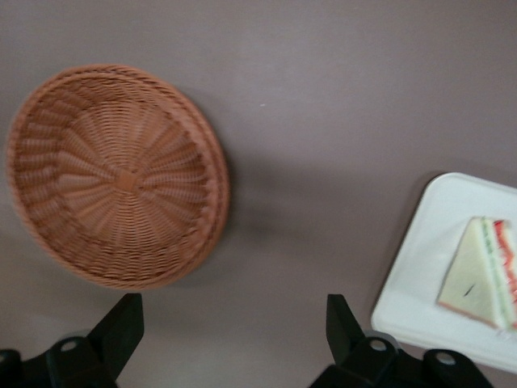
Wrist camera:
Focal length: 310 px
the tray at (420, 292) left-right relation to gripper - Right.
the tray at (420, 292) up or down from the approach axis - Down.
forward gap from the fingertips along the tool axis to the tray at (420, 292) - 28cm.
